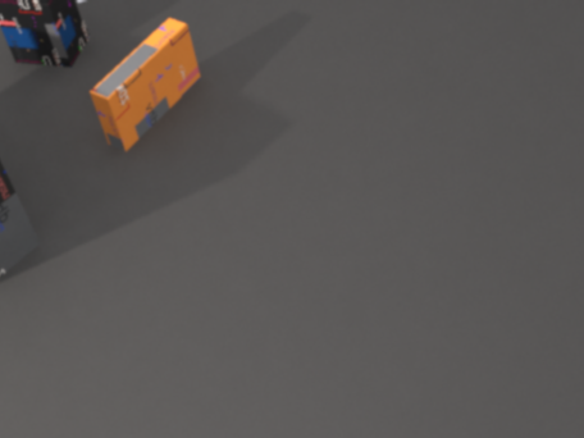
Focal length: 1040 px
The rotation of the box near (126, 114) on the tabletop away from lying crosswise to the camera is 55°.
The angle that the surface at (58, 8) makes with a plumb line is 0°.
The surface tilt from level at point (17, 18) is 90°.
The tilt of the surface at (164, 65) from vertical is 0°.
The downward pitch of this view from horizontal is 47°.
